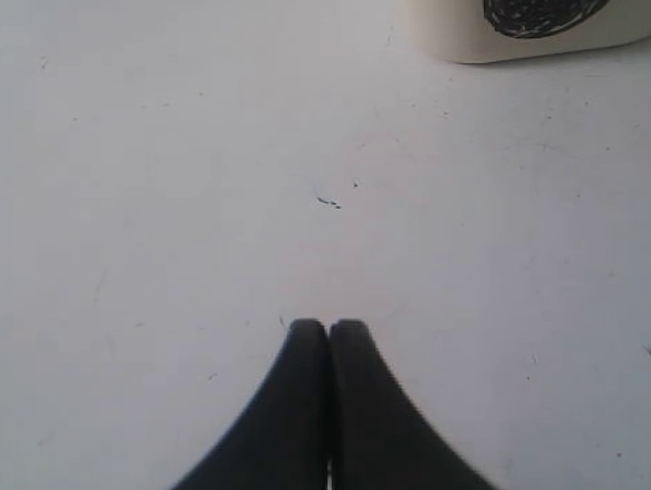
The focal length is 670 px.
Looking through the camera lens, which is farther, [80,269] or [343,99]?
[343,99]

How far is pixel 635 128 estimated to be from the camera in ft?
1.059

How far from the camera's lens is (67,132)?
0.388 m

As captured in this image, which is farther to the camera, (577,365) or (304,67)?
(304,67)

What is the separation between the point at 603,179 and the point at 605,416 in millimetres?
116

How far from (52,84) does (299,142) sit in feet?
0.597

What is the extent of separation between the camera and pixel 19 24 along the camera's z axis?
0.487 m

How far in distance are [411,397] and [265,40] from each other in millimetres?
264

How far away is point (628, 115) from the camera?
329mm

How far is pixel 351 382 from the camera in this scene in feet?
0.310

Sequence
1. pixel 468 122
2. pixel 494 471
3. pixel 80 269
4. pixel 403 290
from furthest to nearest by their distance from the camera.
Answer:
pixel 468 122 > pixel 80 269 > pixel 403 290 > pixel 494 471

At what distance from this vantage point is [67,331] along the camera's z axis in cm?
29.1

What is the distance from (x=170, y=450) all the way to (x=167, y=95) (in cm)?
22.5

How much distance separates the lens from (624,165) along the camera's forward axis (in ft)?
1.013

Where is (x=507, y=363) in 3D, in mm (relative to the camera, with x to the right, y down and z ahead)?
(66, 43, 252)

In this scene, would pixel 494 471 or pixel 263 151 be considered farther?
pixel 263 151

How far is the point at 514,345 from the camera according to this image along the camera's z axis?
0.841 ft

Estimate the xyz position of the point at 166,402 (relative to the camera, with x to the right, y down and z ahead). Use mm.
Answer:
(-60, 59, 261)

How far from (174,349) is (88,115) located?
18.6cm

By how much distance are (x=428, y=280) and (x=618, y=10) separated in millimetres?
179

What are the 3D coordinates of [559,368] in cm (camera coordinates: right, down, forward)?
(8.4, 4.4, 24.8)

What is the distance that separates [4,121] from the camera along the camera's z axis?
40.5cm

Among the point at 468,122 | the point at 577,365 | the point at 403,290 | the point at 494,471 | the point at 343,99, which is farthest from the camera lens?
the point at 343,99
